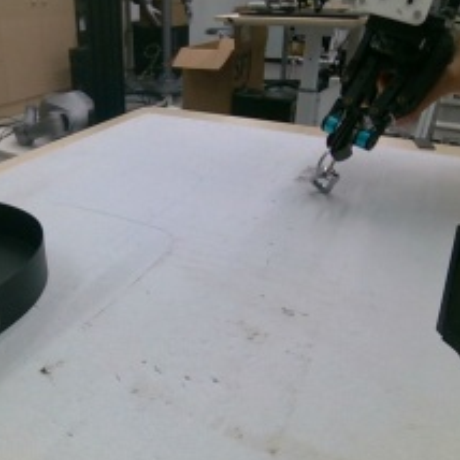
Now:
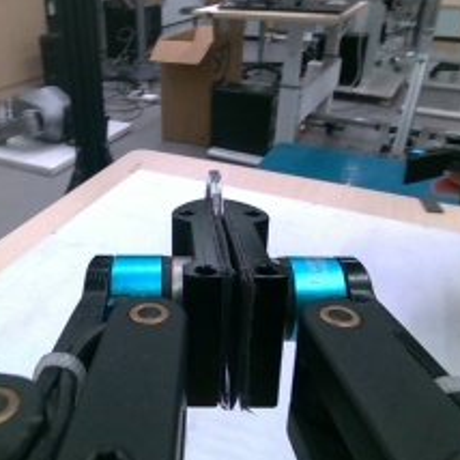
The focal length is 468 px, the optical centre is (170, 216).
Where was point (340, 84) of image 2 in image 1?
hidden
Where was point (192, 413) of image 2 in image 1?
[171, 248]
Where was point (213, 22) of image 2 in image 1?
[235, 30]
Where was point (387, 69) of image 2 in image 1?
hidden
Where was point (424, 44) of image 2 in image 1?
hidden
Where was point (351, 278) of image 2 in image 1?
on the gripper
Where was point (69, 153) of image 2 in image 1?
hidden
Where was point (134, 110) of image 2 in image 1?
hidden
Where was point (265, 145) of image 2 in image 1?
hidden
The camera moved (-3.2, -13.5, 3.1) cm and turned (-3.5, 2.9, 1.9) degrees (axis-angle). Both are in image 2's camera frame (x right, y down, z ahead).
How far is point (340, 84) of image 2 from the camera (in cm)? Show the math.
Same point in image 1: hidden, so can't triangulate
Estimated depth ~ 316.8 cm
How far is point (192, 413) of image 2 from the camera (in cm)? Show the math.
Same point in image 1: (171, 248)
Lens distortion: small
Corrected for the turn = (171, 248) rotated by (3.5, -2.9, -1.9) degrees = (148, 220)
Shift in y = 220 - 413 = -193 px
Pixels from centre = 220 - 216 = 4 px
Depth = (focal length * move down - pixels from centre * move ahead) / shift = (468 * (-13.5) - 4 * 3.1) / (-193) = (-6318 - 12.4) / (-193) = -6330.4 / (-193) = 32.8 cm
